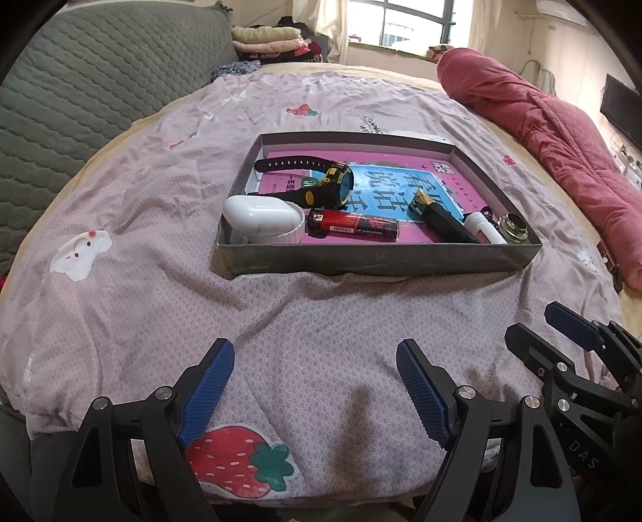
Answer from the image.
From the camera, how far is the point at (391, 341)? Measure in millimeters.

162 mm.

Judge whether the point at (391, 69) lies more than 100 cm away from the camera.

yes

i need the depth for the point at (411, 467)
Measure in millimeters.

110 mm from the camera.

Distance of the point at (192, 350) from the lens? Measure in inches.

It's roughly 5.5 in from the lens.

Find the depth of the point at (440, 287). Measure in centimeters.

Maybe 19.2 cm.

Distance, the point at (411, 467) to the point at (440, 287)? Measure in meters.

Looks like 0.144 m.

